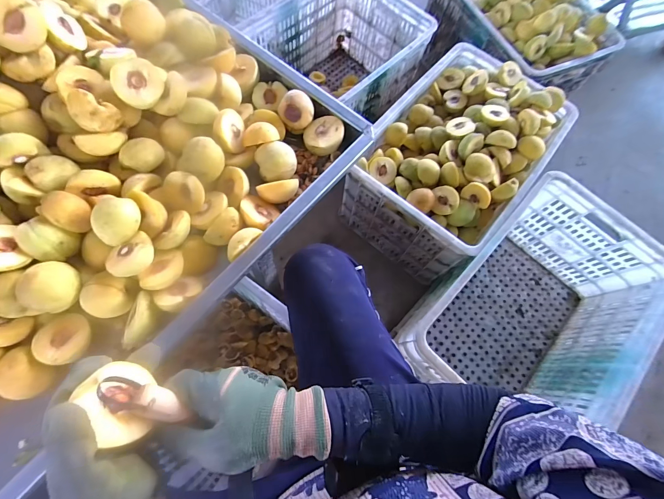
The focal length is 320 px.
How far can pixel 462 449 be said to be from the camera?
0.275 metres

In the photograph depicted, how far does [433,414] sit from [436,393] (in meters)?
0.020

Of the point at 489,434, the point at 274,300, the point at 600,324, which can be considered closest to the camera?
the point at 489,434

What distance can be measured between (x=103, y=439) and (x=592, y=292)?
3.363ft

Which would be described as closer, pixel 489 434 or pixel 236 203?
pixel 489 434

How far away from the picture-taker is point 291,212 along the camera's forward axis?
1.505 feet

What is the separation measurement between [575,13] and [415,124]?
54.0 centimetres

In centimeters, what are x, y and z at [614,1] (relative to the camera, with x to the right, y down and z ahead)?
(86.3, -75.6, 97.9)

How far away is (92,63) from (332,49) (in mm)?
856

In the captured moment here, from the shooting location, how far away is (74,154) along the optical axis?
1.484 feet

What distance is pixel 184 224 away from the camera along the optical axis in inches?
17.17

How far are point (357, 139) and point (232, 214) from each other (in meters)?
0.229

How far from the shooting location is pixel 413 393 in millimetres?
297

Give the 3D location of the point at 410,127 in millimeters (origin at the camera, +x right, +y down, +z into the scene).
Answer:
(196, -304, 800)

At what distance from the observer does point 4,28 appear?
394mm

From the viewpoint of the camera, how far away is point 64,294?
38.5cm

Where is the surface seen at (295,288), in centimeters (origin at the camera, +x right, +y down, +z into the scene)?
(-5.4, 5.7, 47.4)

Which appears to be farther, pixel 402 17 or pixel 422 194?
pixel 402 17

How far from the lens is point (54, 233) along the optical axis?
0.395 m

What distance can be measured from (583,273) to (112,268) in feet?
3.277

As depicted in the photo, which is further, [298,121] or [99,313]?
[298,121]

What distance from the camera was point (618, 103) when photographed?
1.185 m

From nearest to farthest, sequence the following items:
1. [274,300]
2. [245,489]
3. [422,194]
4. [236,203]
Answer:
[245,489]
[236,203]
[274,300]
[422,194]
